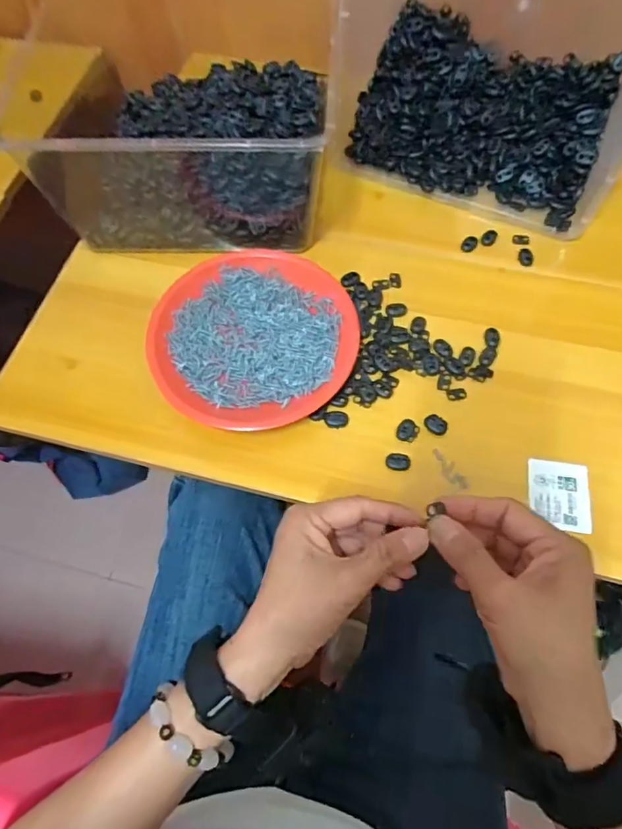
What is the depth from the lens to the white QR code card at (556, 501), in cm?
42.3
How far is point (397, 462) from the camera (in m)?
0.43
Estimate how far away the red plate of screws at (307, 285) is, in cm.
48.1
